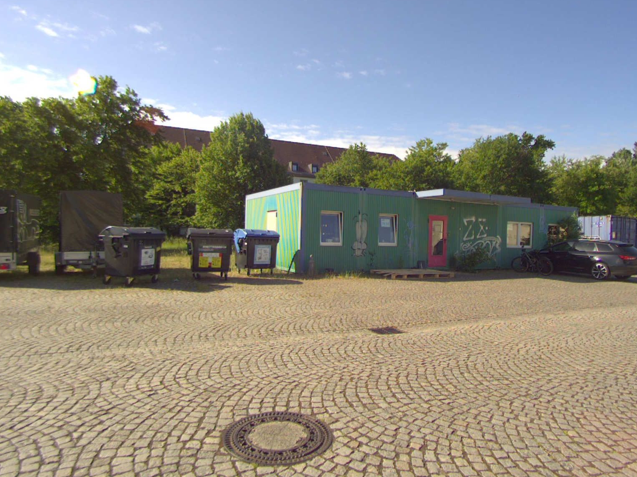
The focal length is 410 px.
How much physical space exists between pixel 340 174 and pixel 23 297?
5578cm

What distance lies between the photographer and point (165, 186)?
5514 cm

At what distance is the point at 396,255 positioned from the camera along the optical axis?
1568cm

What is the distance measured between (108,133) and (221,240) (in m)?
28.9

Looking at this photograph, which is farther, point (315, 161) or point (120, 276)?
point (315, 161)

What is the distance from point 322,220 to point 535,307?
1312cm

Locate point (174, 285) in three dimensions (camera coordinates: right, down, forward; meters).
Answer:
(-3.32, 1.05, 9.53)

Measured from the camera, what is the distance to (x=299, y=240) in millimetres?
13779

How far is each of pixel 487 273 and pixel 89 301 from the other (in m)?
12.1

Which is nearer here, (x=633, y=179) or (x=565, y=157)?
(x=565, y=157)

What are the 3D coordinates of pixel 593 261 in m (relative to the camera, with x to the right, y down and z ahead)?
(10.30, 0.84, 15.20)

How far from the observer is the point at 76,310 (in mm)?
6947

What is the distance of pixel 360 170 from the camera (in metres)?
61.5

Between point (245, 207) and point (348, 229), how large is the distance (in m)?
6.00

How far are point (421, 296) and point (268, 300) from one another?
3559 millimetres

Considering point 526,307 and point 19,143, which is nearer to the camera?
point 526,307

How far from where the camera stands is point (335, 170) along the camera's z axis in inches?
2536

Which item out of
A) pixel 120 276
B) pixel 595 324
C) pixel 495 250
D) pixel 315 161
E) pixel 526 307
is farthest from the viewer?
pixel 315 161

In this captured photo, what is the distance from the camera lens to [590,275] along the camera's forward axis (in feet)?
48.3

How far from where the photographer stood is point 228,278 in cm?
1126

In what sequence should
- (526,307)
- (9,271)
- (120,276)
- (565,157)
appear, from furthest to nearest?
(565,157) → (9,271) → (120,276) → (526,307)

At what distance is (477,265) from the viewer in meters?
17.1

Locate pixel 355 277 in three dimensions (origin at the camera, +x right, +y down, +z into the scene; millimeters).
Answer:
(1121, 1117, 12346)
